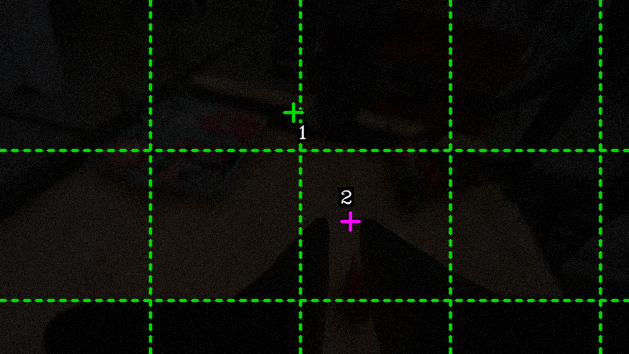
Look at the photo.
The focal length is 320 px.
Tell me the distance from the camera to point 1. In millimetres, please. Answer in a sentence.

It's roughly 699 mm from the lens.

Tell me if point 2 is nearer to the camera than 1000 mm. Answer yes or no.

Yes

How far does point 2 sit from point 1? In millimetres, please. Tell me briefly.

Just about 320 mm.

